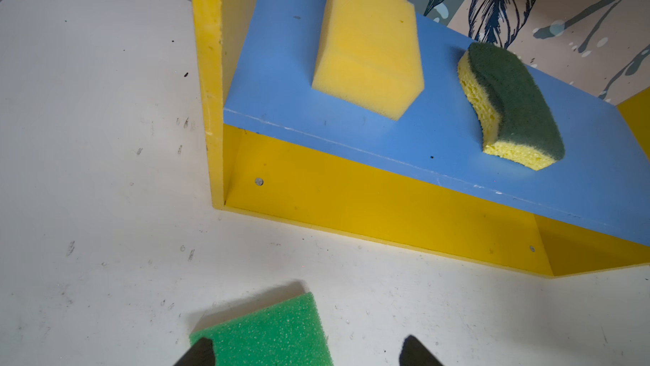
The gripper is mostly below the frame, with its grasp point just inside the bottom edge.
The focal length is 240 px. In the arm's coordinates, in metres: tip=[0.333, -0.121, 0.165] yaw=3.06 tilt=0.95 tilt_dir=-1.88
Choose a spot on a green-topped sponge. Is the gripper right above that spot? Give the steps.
Green-topped sponge: at (268, 356)
Spot straight below the gripper: (256, 340)
Gap right in the picture ≈ 0.012 m
Gap up in the picture ≈ -0.012 m
Picture right, in the arm's axes = (cos(yaw), sin(yaw)) = (cos(3.06), sin(3.06)) = (-0.997, 0.082)
Picture up, in the arm's axes = (-sin(yaw), cos(yaw)) = (-0.082, -0.997)
Move = gap right · picture right + gap up · picture up = 0.012 · (-0.997, 0.082) + (-0.012) · (-0.082, -0.997) = (-0.011, 0.013) m
Goal = tip + move = (0.333, -0.121) + (-0.011, 0.013) = (0.322, -0.108) m
Distance to move = √((-0.011)² + 0.013²) = 0.017 m
Lined up (within 0.02 m)? 0.017 < 0.02, so yes
